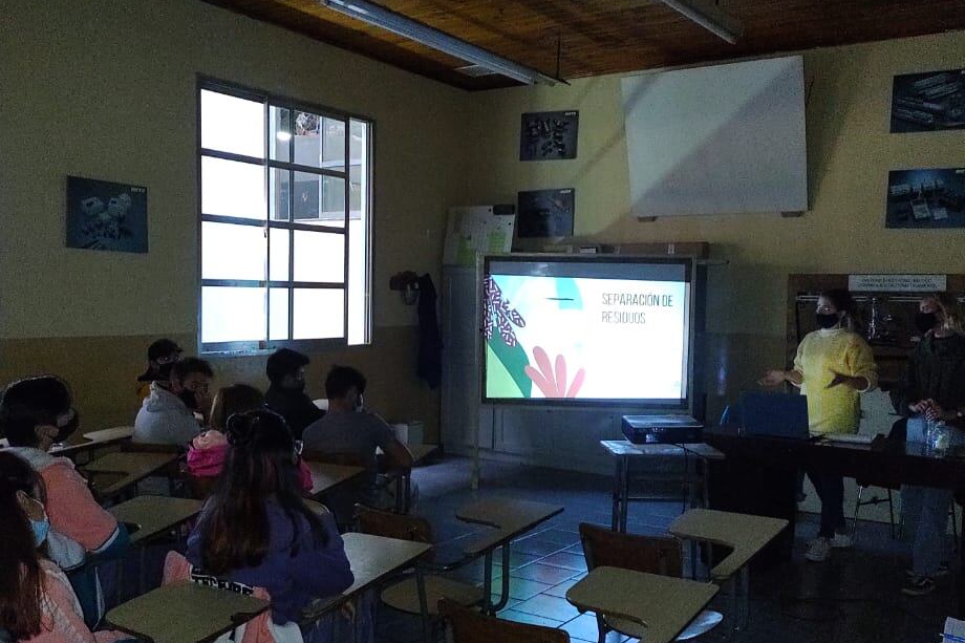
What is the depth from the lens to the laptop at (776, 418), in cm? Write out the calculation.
Edges: (735, 411), (808, 417)
Real span across the view ~ 37.0 cm
Span in the image = sqrt((808 - 735)**2 + (417 - 411)**2) = 73 px
Focal length ~ 920 px
Depth = focal length * real span / span in the image = 920 * 37.0 / 73 = 466.3 cm
